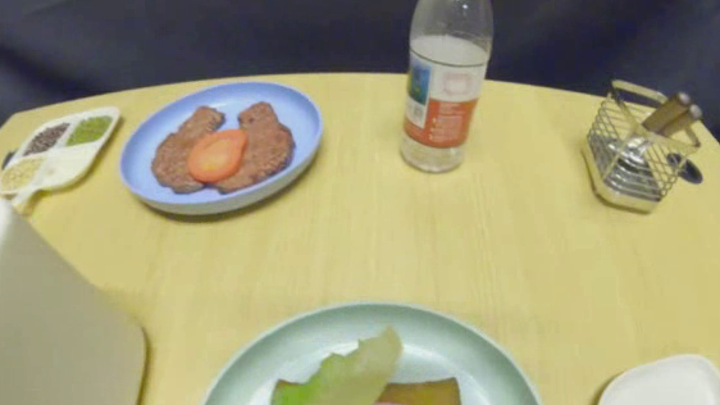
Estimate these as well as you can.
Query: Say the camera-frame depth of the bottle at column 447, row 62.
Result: Close to 294 mm.
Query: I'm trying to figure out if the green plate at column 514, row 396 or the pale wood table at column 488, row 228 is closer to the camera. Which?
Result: The green plate is closer.
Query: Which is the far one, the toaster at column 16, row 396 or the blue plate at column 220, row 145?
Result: Looks like the blue plate.
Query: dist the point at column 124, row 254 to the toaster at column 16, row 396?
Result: Looks like 213 mm.
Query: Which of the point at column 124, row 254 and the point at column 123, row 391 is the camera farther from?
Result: The farther one is the point at column 124, row 254.
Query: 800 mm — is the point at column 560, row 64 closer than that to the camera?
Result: Yes.
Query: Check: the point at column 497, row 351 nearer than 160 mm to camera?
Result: No.
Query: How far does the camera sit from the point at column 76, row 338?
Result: It's 160 mm away.
